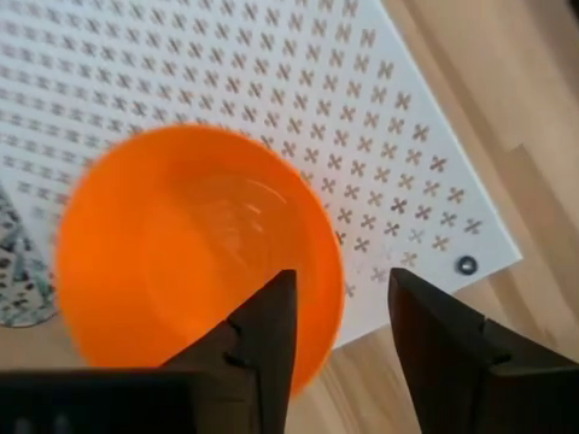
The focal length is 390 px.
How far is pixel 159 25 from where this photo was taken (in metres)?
0.195

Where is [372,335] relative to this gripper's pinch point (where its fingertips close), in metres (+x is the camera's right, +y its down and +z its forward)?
(0.054, 0.081, 0.218)

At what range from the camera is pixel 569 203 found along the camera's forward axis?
28.5cm

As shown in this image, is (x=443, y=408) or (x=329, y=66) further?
(x=329, y=66)

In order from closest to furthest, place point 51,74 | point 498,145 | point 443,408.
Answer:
point 443,408
point 51,74
point 498,145

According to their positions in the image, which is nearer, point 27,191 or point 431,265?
point 431,265

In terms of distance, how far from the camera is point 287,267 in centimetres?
18.5

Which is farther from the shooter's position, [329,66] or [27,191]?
[27,191]

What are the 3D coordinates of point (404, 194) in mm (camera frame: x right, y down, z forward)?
(54, -10, 180)

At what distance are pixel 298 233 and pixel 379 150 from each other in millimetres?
54

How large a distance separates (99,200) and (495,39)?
11.46 inches

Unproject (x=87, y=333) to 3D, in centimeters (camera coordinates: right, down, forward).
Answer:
(-8.4, 4.8, 16.6)

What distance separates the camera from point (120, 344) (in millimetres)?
174

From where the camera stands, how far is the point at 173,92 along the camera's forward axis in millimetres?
196

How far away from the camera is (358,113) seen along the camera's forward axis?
0.181 metres

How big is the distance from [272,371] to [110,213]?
130 millimetres

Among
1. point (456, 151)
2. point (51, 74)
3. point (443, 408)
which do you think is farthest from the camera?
point (51, 74)

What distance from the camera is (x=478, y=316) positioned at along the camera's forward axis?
7.5 centimetres

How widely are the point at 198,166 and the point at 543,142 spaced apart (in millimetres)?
259

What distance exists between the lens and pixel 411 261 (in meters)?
0.182

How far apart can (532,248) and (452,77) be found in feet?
0.480

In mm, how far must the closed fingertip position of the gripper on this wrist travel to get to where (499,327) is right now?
46

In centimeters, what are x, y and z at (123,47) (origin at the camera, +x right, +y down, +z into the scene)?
(-8.3, -8.5, 19.9)

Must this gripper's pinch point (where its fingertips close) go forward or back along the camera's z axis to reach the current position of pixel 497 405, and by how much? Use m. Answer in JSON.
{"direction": "back", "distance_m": 0.054}

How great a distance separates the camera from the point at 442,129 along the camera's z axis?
0.174 m

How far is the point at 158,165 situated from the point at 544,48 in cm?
28.7

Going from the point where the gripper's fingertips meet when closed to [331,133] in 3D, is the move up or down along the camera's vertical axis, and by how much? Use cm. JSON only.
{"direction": "up", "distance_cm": 5.8}
